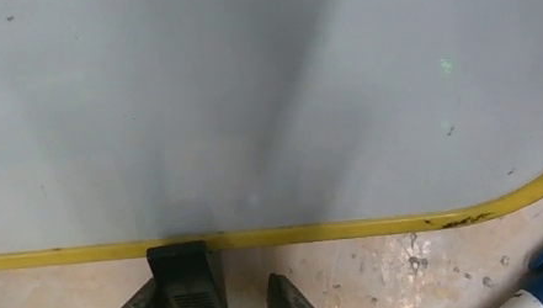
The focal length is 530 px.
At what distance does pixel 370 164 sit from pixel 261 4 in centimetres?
4.0

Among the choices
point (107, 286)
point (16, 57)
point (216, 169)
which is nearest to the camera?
point (16, 57)

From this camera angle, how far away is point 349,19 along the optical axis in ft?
0.26

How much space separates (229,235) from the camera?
0.12 metres

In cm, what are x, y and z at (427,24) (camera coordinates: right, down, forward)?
(2.2, -1.8, 7.9)

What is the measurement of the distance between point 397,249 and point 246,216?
0.189ft

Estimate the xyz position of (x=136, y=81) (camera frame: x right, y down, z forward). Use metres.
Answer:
(-0.021, -0.011, 0.083)

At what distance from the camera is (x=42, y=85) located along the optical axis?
82mm

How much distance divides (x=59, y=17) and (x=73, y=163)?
3.1 cm

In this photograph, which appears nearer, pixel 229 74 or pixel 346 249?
pixel 229 74

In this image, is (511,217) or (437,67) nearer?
(437,67)

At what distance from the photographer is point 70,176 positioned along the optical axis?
0.322 ft

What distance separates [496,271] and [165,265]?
0.09 m

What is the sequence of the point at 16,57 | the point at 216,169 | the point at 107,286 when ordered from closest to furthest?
the point at 16,57, the point at 216,169, the point at 107,286

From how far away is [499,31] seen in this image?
0.266 feet

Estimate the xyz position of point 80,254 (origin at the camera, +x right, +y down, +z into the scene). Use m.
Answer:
(-0.045, 0.023, 0.120)

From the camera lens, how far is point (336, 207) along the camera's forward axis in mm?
112

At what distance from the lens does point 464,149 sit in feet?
0.33

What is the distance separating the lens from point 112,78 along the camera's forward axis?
0.08 m

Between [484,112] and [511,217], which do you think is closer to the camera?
[484,112]

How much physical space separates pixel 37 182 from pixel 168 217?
0.088 feet

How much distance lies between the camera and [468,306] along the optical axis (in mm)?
150

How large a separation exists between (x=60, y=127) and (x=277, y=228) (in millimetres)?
51
